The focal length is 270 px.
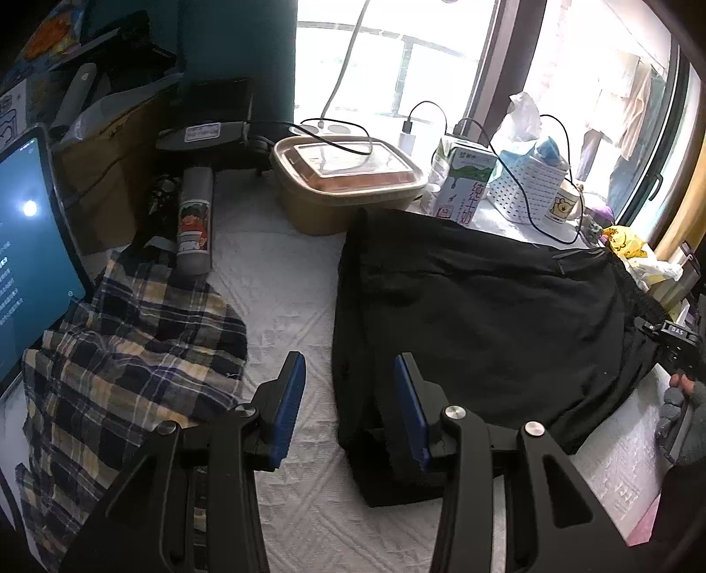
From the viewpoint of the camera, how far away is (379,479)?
0.133 metres

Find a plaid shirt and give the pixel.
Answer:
(132, 362)

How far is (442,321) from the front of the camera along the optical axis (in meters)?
0.210

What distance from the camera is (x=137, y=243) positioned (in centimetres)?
18.7

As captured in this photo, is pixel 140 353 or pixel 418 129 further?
pixel 418 129

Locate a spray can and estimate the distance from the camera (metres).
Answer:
(195, 220), 0.189 metres

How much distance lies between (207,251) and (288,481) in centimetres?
18.0

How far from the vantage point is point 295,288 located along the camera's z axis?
0.225m

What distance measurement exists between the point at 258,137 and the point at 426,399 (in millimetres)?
272

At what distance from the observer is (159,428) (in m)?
0.063

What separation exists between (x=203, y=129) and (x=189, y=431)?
230 mm

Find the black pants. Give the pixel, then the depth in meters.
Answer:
(484, 317), 0.221 meters

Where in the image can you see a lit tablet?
(30, 247)

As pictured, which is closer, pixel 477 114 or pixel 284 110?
pixel 284 110

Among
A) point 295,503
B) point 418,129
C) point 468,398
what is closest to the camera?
point 295,503

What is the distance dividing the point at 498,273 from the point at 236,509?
0.946 ft

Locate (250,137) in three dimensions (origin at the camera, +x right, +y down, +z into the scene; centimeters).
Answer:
(-9.8, -15.2, 22.5)

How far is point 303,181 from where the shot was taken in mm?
225

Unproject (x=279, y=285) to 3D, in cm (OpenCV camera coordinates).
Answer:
(-5.9, -0.5, 22.3)

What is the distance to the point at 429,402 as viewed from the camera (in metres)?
0.083

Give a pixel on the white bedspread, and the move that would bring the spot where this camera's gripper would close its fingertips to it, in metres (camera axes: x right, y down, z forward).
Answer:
(281,282), offset (-0.057, -0.043, 0.096)

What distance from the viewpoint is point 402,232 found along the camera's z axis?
0.824 ft
